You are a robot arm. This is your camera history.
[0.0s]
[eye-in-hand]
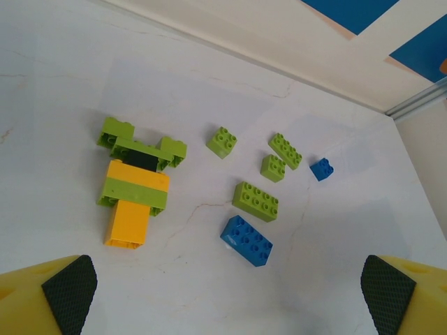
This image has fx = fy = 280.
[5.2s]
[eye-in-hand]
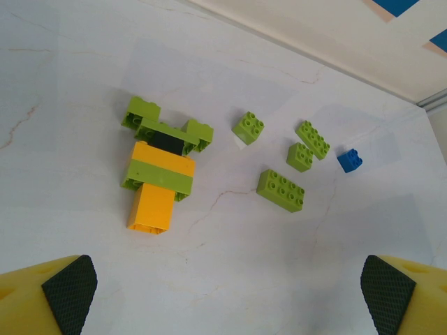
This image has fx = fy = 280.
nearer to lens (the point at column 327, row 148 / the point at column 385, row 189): the point at column 327, row 148
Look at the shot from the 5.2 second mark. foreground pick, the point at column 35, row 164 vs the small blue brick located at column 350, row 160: the point at column 35, row 164
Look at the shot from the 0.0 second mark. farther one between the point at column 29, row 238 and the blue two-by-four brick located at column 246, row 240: the blue two-by-four brick located at column 246, row 240
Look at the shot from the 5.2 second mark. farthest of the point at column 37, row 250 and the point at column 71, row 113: the point at column 71, row 113
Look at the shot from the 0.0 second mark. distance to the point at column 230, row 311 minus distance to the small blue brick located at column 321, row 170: -7.0 inches
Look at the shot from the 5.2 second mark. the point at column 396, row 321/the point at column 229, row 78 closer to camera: the point at column 396, row 321
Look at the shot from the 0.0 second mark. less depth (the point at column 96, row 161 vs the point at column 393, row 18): the point at column 96, row 161
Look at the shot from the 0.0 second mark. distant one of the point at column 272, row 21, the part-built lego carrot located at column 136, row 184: the point at column 272, row 21
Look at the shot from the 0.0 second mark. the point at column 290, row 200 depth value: 17.2 inches
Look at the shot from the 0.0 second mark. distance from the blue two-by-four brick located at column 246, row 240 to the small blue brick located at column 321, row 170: 8.9 inches
